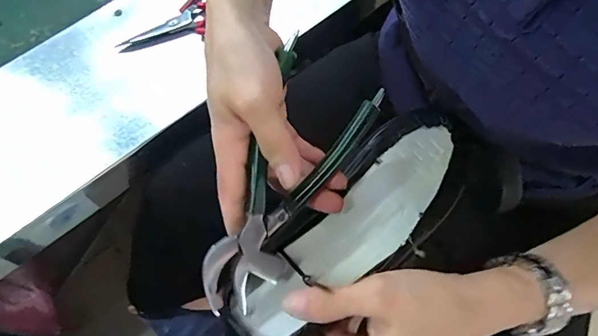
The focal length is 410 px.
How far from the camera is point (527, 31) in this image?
0.198m

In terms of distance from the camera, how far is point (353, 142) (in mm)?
298

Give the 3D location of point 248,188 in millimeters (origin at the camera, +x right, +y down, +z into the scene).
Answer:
(-34, 14, 278)

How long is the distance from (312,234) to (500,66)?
16.9cm

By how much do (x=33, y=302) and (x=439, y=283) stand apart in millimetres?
852

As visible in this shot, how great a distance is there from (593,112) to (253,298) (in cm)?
23.1

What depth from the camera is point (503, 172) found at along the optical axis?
0.378 meters

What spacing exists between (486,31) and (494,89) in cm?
4.8

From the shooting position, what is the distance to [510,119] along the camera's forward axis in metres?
0.272

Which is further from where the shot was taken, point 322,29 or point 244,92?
point 322,29

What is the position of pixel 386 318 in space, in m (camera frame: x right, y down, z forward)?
(0.050, 0.086, 0.232)

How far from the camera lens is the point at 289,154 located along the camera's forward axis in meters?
0.258

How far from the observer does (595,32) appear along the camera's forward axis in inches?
7.14

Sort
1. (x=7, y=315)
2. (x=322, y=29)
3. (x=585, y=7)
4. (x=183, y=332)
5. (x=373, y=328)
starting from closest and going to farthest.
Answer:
1. (x=585, y=7)
2. (x=373, y=328)
3. (x=322, y=29)
4. (x=7, y=315)
5. (x=183, y=332)

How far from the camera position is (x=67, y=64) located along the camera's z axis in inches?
21.63

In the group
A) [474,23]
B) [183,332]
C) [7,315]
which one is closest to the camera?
[474,23]

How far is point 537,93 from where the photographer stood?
218 mm

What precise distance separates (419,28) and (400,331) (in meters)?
0.191

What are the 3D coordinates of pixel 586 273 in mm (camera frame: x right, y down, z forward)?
(172, 63, 244)

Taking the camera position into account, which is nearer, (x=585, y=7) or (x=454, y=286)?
(x=585, y=7)

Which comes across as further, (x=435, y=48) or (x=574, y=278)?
(x=435, y=48)

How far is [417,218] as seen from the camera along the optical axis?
12.00 inches
